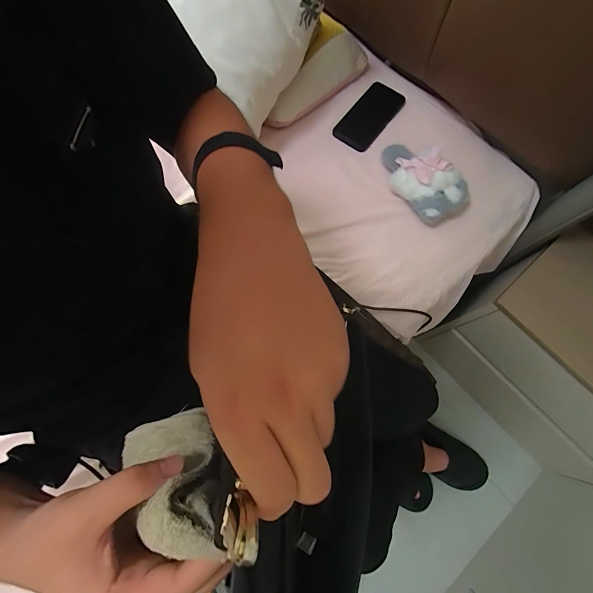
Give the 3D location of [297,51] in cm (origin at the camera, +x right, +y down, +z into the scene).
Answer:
(0.1, -40.0, 51.6)

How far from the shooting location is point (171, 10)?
9.89 inches

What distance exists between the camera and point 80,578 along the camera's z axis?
6.90 inches

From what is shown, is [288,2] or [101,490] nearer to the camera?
[101,490]

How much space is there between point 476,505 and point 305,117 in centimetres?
105.3

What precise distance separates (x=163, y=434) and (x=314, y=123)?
0.622 meters

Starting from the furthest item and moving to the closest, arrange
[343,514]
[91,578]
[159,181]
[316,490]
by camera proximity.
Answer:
[159,181], [343,514], [91,578], [316,490]

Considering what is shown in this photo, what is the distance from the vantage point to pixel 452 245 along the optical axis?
572mm

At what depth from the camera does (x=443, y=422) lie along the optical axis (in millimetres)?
1040

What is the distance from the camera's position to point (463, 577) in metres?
0.816

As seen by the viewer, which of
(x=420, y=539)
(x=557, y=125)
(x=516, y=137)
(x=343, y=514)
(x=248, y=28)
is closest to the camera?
(x=343, y=514)

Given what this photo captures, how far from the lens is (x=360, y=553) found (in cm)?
28.0

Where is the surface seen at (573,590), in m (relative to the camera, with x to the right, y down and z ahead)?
(0.612, 0.650, 0.698)

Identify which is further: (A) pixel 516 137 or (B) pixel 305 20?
(A) pixel 516 137

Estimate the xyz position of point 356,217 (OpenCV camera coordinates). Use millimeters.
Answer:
(111, -146, 588)

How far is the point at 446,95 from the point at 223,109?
57.6 cm

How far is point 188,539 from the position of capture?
0.170 metres

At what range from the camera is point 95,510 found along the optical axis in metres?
0.181

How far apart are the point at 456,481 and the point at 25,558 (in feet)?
3.251

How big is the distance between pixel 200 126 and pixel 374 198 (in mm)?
379

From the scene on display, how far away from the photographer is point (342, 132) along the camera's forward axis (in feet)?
2.096

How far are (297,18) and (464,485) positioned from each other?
1133 millimetres

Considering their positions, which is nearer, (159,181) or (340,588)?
(340,588)
